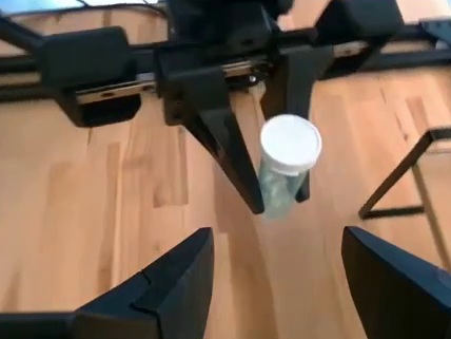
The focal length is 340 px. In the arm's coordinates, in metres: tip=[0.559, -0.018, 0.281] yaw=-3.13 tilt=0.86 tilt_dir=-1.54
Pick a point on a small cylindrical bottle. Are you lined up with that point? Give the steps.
Small cylindrical bottle: at (290, 135)
Spot straight below the gripper: (266, 328)
Error right in the picture ≈ 0.006 m
Error up in the picture ≈ 0.051 m
Picture right, in the arm's axes = (cos(yaw), sin(yaw)) = (cos(-3.13), sin(-3.13)) = (-1.000, -0.012)
Picture up, in the arm's axes = (-sin(yaw), cos(yaw)) = (0.012, -1.000)
Move = error right * picture right + error up * picture up = 0.006 * (-1.000, -0.012) + 0.051 * (0.012, -1.000) = (-0.005, -0.051) m
New position = tip + move = (0.559, -0.018) + (-0.005, -0.051) = (0.554, -0.069) m
Length of the move = sqrt((-0.005)^2 + (-0.051)^2) = 0.051 m
Lined up (within 0.02 m)? 0.051 >= 0.02, so no
